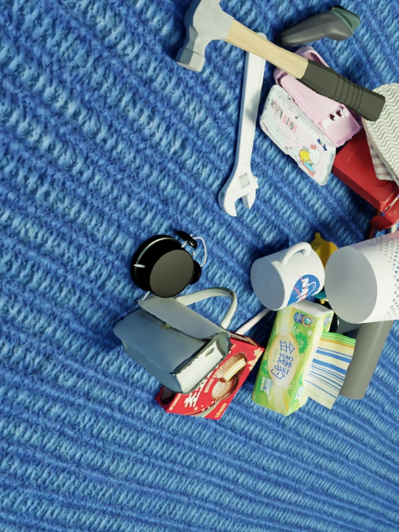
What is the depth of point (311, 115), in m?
1.026
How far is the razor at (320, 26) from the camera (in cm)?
100.3
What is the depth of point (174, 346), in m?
0.957
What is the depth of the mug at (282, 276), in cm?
114.0
